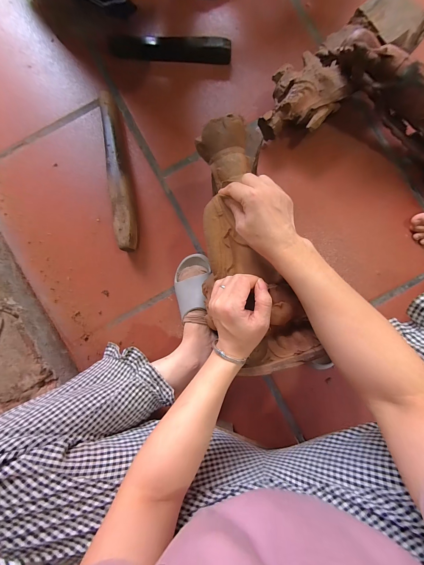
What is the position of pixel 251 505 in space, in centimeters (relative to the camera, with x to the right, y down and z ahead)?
(4.5, 25.5, 27.4)

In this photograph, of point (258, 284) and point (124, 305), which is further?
point (124, 305)

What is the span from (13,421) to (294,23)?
1.032 m

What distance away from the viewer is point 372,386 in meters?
0.252

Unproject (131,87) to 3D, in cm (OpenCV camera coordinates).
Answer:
(-20.8, -50.4, 61.5)

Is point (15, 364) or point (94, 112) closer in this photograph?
point (15, 364)

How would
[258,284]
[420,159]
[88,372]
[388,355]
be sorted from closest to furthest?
1. [388,355]
2. [258,284]
3. [88,372]
4. [420,159]

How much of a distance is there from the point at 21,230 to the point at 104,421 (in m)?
0.522

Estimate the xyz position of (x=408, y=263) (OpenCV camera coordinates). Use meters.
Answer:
(0.447, -0.044, 0.544)

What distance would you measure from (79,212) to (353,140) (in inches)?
27.12

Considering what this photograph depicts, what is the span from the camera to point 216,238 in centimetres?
37.0

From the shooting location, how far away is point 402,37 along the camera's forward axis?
19.20 inches

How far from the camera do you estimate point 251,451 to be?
40.9 cm

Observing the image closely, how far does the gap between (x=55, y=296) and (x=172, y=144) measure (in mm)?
476

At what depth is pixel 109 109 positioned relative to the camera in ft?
1.904

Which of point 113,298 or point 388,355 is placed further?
point 113,298

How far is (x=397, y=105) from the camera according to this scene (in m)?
0.472

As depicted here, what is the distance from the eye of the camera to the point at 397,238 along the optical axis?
21.52 inches

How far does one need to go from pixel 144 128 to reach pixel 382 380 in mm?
702

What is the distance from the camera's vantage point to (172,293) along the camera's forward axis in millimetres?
569

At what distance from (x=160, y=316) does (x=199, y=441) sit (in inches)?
12.11

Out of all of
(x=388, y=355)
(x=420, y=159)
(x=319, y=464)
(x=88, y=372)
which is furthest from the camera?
(x=420, y=159)

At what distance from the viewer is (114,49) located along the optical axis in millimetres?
627
